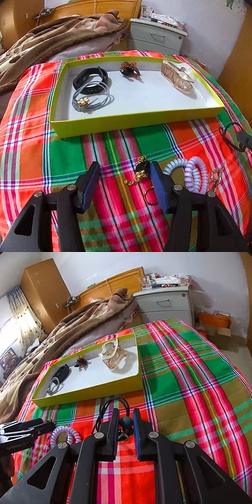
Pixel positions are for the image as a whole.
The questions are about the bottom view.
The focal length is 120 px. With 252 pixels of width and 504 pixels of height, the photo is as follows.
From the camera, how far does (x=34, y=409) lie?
25.2cm

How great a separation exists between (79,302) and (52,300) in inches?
20.00

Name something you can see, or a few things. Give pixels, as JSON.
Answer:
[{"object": "black cord necklace", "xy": [126, 422]}]

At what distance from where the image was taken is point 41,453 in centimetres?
15.0

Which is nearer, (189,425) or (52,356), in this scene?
(189,425)

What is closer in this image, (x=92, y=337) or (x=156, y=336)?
(x=156, y=336)

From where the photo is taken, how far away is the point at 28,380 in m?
0.440

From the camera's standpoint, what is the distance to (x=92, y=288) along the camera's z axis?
124.8cm

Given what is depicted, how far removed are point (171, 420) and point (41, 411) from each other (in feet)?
0.957

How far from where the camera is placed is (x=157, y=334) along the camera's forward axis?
0.960ft

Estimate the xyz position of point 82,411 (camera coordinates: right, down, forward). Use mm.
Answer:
(-75, 59, 193)

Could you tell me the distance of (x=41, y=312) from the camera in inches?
59.72

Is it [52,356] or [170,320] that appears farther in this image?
[52,356]

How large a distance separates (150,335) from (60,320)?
77.97 inches

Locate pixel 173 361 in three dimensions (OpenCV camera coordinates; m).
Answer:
(0.087, -0.031, 0.204)

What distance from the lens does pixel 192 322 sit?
671 mm

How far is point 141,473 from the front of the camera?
0.101 m

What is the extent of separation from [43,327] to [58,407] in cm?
257.8
